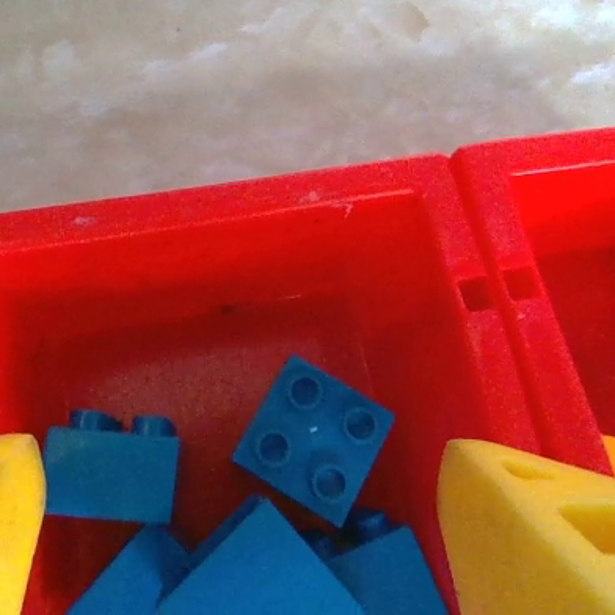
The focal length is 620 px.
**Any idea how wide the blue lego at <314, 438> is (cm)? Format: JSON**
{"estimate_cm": 3.1}

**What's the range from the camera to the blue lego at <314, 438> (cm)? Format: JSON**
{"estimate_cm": 15.6}

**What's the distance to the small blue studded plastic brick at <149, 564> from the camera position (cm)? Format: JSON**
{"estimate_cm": 15.1}

